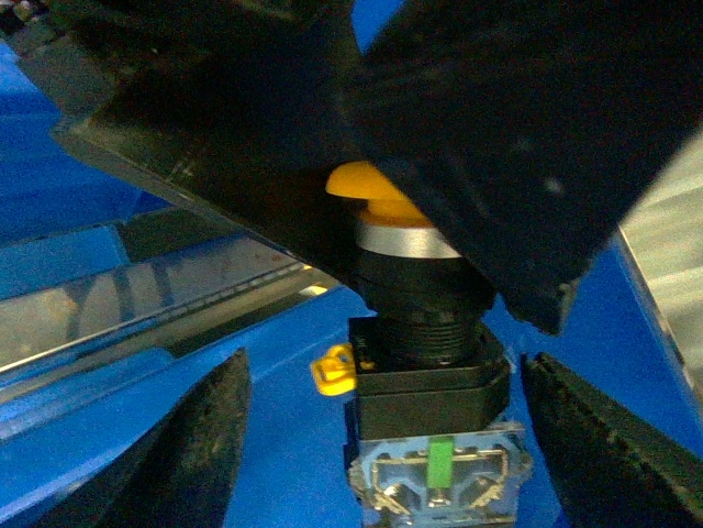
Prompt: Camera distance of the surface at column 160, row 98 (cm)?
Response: approx. 7.7 centimetres

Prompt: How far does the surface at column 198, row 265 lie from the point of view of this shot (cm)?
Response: approx. 32.0 centimetres

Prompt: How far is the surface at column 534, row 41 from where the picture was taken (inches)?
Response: approx. 1.5 inches

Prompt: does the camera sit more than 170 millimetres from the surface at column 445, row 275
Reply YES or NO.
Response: NO

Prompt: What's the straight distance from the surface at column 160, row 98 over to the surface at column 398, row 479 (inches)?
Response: approx. 3.3 inches

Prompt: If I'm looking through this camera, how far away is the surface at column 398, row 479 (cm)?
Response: approx. 8.7 centimetres

